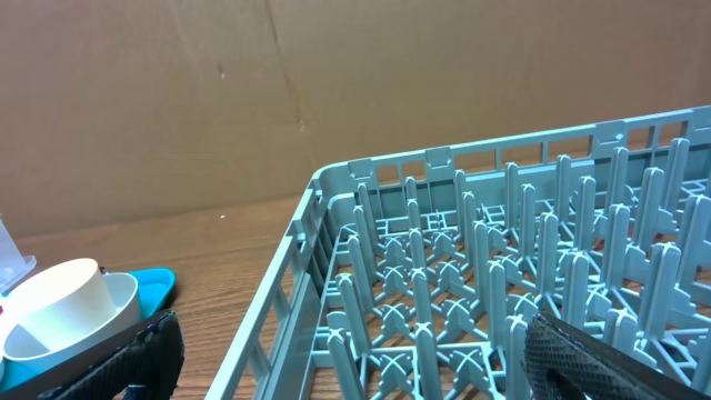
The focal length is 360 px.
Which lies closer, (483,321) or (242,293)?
(483,321)

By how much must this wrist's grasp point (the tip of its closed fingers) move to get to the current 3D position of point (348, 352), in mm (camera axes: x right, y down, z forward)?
(-2, 58, 121)

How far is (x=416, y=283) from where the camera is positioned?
260 millimetres

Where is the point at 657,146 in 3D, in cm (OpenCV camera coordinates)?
(33.4, -5.8, 39.1)

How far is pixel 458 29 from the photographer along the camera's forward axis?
0.515 metres

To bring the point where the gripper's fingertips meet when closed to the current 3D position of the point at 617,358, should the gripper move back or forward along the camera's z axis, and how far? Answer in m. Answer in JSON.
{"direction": "back", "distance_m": 0.028}

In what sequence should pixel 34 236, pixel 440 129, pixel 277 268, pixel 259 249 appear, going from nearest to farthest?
pixel 277 268, pixel 259 249, pixel 440 129, pixel 34 236

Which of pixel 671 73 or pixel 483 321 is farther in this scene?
pixel 671 73

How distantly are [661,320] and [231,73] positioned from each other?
0.583 metres

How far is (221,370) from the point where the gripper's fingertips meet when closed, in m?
0.132

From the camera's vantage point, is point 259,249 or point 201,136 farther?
point 201,136

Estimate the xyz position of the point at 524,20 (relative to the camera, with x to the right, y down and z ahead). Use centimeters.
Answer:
(24.3, -25.1, 50.3)

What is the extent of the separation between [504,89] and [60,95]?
724 millimetres

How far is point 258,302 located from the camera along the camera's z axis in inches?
9.45

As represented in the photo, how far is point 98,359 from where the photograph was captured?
0.218 ft

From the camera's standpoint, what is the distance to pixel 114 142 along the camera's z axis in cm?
63.1

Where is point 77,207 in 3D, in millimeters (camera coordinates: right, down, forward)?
(-538, 17, 698)

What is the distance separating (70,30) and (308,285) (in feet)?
1.862

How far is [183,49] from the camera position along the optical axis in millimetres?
550

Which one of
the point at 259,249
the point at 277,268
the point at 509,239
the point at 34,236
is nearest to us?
the point at 277,268

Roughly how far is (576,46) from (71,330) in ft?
2.301

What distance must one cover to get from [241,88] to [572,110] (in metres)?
0.519

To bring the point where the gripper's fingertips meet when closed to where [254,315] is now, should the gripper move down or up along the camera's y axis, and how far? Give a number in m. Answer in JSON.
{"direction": "down", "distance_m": 0.039}

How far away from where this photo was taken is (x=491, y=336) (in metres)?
0.267

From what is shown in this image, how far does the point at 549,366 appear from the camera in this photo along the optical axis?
0.275ft

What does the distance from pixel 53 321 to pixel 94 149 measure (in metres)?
0.419

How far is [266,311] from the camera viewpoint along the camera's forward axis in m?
0.241
